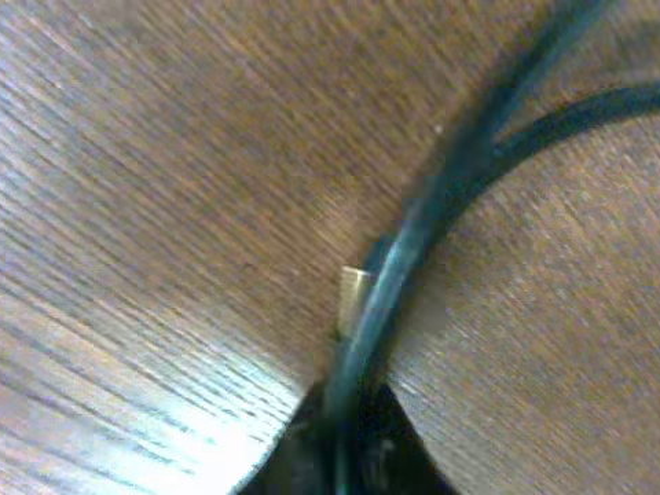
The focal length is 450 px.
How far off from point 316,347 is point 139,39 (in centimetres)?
6.8

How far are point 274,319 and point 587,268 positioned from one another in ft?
0.235

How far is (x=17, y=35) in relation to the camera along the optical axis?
7.8 centimetres

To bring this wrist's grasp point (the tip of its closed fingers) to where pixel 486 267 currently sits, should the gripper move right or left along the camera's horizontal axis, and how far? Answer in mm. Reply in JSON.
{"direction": "right", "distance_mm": 29}

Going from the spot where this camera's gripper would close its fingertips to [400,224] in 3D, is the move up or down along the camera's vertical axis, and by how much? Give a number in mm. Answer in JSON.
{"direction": "up", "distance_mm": 38}

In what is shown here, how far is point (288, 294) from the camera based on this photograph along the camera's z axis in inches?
3.73

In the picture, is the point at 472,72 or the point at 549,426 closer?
the point at 472,72

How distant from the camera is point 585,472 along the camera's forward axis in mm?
115

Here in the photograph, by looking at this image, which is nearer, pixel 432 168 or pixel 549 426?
pixel 432 168

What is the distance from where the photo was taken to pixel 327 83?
83 millimetres

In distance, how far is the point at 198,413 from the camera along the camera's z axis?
0.101 metres

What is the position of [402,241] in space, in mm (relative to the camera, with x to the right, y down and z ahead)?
(15, -1, 91)

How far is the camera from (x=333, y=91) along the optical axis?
0.084 meters

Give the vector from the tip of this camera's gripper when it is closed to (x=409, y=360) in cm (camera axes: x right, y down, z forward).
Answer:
(1.3, -0.8, 0.6)

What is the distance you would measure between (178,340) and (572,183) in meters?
0.090

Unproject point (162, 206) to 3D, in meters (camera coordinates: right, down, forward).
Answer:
(-0.032, -0.008, 0.088)

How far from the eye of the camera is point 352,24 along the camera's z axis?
8.1 centimetres

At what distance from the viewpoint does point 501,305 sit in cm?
9.9

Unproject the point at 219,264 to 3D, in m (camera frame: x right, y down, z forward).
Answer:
(-0.022, 0.003, 0.092)

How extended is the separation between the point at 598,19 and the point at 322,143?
0.195ft

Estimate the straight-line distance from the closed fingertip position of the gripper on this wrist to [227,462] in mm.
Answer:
34

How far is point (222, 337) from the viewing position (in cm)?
9.6

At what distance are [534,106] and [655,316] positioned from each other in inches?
2.44

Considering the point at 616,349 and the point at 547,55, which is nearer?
the point at 547,55

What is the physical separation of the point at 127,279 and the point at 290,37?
5.6 centimetres
